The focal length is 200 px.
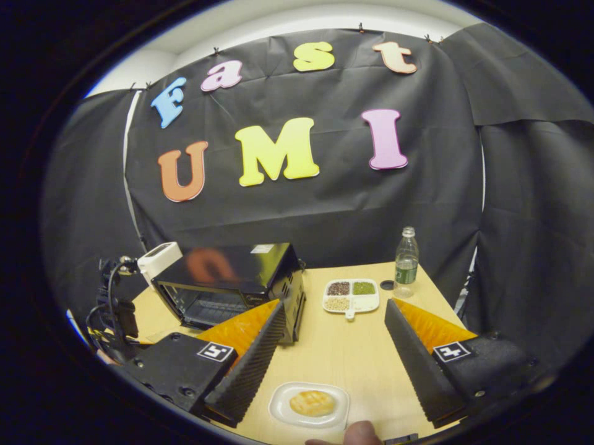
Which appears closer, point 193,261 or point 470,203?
point 193,261

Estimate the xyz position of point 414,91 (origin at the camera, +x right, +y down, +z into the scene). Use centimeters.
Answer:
(49.8, -71.1, 60.7)

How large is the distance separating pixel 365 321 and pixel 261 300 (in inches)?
10.47

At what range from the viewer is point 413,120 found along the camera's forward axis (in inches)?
25.84

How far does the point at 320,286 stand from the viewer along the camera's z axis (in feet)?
1.950

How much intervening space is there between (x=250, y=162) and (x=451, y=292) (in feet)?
4.189

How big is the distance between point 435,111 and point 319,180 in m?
0.678

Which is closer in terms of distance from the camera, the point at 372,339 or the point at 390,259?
the point at 372,339

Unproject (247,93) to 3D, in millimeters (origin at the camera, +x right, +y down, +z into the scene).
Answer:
(-285, -715, 759)

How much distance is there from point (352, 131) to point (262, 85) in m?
0.531

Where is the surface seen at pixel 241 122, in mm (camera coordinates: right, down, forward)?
(-291, -537, 812)

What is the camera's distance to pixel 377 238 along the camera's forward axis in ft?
2.614

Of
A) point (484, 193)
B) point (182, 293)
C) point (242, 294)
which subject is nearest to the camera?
point (242, 294)

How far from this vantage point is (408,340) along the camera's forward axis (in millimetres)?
77

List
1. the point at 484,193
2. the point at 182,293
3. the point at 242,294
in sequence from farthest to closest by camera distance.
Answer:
the point at 484,193 → the point at 182,293 → the point at 242,294

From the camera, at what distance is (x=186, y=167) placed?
853mm

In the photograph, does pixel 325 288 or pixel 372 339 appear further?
pixel 325 288

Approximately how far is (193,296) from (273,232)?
470 mm

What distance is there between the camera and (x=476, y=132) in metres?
0.538

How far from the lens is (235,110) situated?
79.3cm

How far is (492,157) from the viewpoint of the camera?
1.589 ft

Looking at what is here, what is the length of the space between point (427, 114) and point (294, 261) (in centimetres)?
90.0

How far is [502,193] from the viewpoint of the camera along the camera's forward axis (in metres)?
0.459
